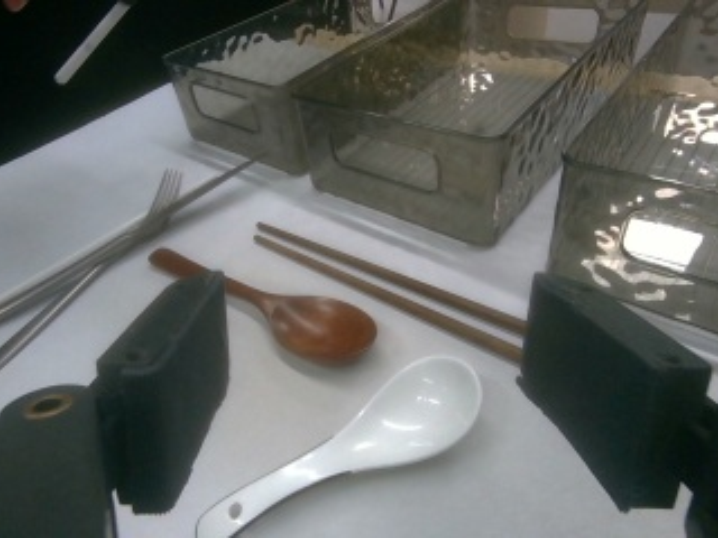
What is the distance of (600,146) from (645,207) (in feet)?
0.244

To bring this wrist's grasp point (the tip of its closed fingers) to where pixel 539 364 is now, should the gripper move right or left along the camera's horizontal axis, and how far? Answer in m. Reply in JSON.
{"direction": "right", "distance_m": 0.031}

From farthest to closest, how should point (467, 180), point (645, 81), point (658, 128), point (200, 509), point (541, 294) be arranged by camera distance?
point (658, 128)
point (645, 81)
point (467, 180)
point (200, 509)
point (541, 294)

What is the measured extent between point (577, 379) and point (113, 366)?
0.072 meters

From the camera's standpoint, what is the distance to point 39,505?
46 mm

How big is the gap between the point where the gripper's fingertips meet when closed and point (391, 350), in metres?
0.151

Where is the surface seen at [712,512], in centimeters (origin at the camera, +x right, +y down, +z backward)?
(4.4, 3.0, -6.3)

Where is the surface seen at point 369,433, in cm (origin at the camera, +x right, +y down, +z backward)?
(0.4, 7.2, -21.3)

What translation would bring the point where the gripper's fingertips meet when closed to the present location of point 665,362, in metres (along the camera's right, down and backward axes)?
(0.039, 0.006, 0.044)

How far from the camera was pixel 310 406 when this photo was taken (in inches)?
9.40

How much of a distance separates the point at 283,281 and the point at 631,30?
326 mm

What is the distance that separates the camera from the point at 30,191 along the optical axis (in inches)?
17.05

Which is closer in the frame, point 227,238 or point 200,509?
point 200,509

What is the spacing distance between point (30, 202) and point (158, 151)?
12.1 centimetres

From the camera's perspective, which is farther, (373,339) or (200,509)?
(373,339)

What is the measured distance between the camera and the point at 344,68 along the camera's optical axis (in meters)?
0.373

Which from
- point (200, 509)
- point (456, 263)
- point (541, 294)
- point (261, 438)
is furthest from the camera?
point (456, 263)

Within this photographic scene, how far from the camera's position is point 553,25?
44.5 centimetres

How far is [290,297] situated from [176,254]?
10.3cm

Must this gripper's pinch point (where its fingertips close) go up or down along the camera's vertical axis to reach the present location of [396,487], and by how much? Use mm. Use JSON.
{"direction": "down", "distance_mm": 86}

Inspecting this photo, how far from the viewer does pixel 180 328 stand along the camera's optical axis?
0.073 metres

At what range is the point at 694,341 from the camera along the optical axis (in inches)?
9.52

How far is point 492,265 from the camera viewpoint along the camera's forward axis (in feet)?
0.970

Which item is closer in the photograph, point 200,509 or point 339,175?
point 200,509

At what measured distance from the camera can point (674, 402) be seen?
0.068 meters

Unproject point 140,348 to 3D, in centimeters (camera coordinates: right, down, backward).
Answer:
(-3.1, 1.1, -6.7)

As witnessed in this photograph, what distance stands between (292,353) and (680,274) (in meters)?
0.189
